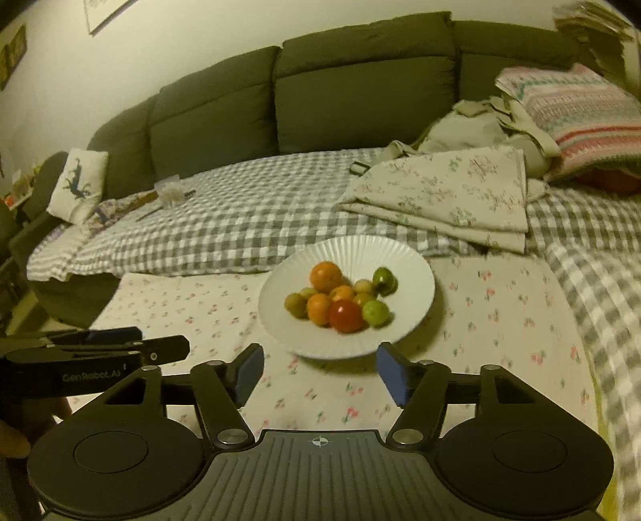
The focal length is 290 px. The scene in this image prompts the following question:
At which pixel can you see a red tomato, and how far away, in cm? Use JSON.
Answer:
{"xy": [345, 317], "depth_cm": 31.7}

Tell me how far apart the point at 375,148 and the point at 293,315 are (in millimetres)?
618

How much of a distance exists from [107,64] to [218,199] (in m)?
1.36

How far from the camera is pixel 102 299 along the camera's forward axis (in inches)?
26.93

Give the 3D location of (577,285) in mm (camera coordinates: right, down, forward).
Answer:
(295, 9, 251)

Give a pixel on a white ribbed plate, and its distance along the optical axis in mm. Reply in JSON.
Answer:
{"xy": [405, 265], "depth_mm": 369}

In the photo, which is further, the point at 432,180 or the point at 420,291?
the point at 432,180

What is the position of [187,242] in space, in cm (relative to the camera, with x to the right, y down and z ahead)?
(-25.3, -6.6, 52.5)

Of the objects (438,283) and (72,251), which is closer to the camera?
(438,283)

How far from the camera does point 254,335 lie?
0.37m

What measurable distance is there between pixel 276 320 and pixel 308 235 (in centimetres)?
16.4

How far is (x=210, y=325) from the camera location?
406 millimetres

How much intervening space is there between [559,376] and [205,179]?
97.2cm

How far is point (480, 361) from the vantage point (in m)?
0.27

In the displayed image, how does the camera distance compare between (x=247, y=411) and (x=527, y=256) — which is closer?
(x=247, y=411)

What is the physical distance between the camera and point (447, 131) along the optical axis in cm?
56.7

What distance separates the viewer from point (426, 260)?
0.38 m

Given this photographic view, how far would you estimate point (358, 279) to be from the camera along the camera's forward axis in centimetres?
40.1

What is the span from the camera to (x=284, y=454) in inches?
2.06
